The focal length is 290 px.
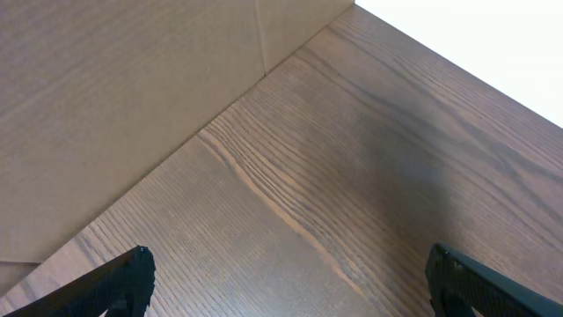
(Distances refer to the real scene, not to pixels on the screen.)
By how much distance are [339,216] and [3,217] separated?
0.33m

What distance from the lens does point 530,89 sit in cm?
37.5

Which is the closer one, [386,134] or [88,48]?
[88,48]

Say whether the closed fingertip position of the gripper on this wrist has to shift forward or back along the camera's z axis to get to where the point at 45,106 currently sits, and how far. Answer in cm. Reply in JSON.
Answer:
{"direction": "forward", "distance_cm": 12.6}

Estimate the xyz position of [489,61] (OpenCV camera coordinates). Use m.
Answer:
(0.284, -0.135, 0.388)

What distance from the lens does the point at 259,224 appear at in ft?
1.12

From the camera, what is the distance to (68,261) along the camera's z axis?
325mm

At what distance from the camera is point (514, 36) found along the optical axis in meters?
0.35

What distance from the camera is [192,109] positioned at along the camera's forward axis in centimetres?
35.2

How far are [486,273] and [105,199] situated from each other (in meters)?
0.38

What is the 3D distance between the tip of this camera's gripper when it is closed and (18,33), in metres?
0.22

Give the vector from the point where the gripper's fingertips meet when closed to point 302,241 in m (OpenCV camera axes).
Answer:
(0.023, 0.062, 0.238)

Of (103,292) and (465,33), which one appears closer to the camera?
(103,292)

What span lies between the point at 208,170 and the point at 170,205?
0.06m

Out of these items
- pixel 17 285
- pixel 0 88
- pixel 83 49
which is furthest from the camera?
pixel 17 285

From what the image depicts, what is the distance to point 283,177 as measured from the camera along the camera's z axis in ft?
1.20

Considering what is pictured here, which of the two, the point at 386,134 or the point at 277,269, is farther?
the point at 386,134

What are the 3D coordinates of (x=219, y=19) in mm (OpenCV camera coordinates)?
(-66, -145, 296)

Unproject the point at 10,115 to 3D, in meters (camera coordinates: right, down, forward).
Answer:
(-0.199, -0.032, 0.207)

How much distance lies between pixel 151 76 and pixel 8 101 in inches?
4.32

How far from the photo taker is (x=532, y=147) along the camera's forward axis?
0.38 m

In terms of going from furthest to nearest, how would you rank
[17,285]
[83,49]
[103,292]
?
[17,285] > [83,49] > [103,292]

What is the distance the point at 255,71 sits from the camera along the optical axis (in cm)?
40.0

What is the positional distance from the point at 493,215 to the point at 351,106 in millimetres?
223

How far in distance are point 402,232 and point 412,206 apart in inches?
1.43

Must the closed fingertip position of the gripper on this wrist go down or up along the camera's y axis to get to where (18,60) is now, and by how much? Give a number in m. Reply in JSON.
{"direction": "up", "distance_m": 0.100}

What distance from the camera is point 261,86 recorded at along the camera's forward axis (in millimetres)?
423
